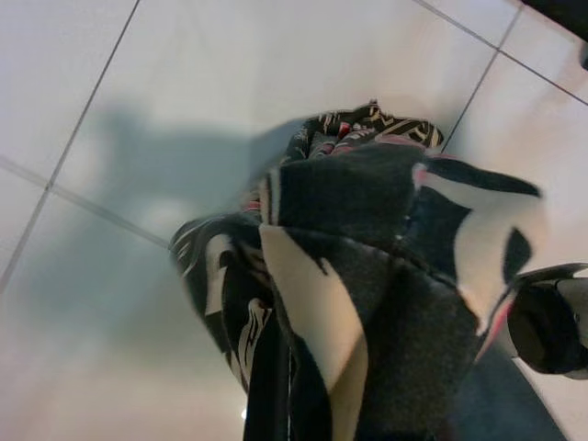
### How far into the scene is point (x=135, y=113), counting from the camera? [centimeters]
65.6 centimeters

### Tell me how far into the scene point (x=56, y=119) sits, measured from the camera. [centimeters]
64.9 centimeters

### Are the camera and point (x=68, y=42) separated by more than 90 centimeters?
No

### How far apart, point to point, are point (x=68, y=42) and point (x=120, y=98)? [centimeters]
12.5 centimeters

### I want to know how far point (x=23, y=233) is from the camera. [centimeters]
67.1 centimeters

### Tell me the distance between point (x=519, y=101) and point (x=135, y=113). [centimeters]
69.1 centimeters

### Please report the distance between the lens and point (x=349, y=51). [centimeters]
65.4 centimeters

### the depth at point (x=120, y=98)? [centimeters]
65.2 centimeters

